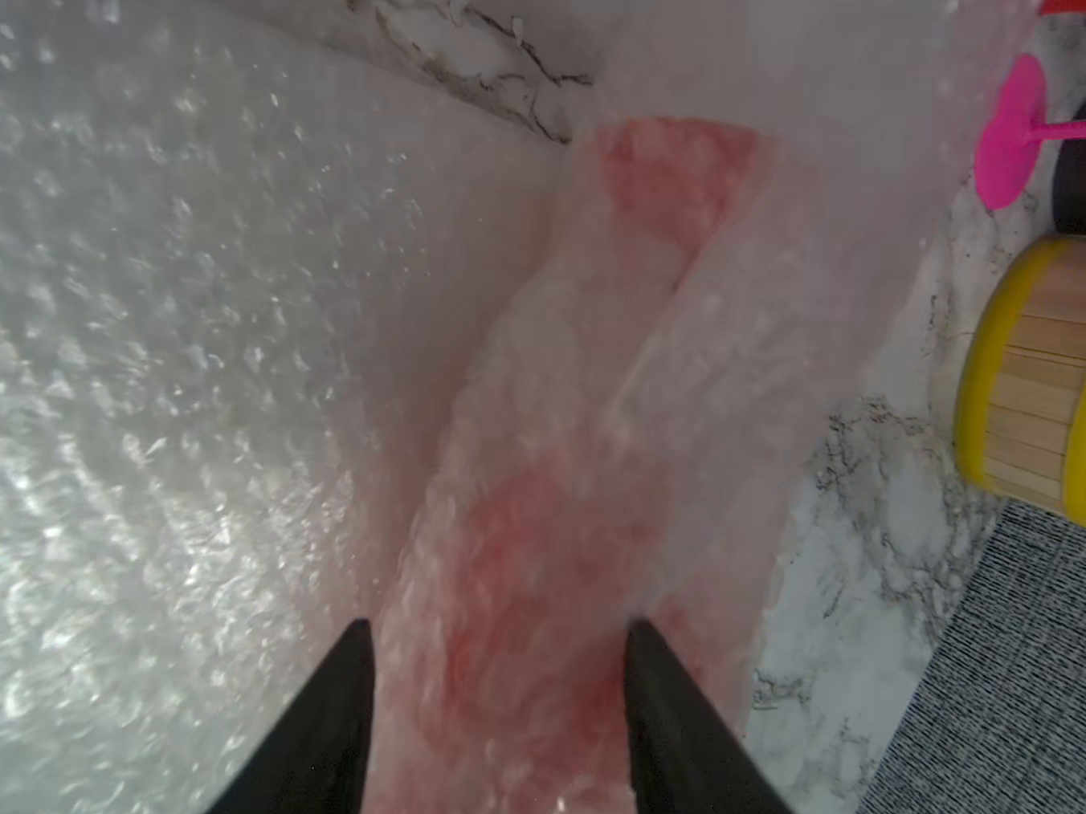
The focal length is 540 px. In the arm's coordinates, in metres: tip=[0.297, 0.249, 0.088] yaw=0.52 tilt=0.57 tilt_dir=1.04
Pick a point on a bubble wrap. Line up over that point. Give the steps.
Bubble wrap: at (142, 257)
Spot straight below the gripper: (379, 487)
Error right in the image ≈ -0.053 m
Error up in the image ≈ 0.064 m
Image right, in the arm's axes = (cos(yaw), sin(yaw)) = (cos(0.52), sin(0.52)) = (0.868, 0.497)
Image up, in the arm's axes = (-sin(yaw), cos(yaw)) = (-0.497, 0.868)
Move = error right × image right + error up × image up = -0.053 × (0.868, 0.497) + 0.064 × (-0.497, 0.868) = (-0.078, 0.029) m
New position = tip + move = (0.297, 0.249) + (-0.078, 0.029) = (0.219, 0.278) m
Distance to move = √((-0.078)² + 0.029²) = 0.083 m
Lined up before moving (within 0.02 m)? 0.083 ≥ 0.02, so no
